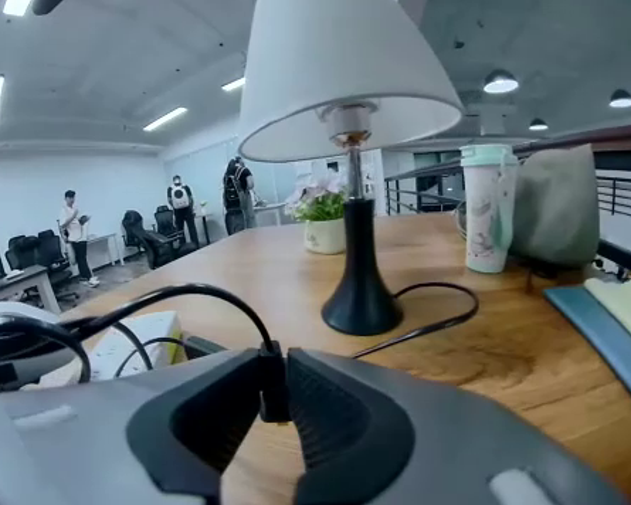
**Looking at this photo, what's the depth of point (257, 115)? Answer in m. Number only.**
0.130

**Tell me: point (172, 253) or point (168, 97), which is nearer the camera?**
point (172, 253)

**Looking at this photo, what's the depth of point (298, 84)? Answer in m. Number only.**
0.109

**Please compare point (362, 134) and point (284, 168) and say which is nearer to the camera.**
point (362, 134)

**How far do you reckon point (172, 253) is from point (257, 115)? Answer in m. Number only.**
2.476

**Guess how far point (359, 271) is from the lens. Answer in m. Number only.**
0.234

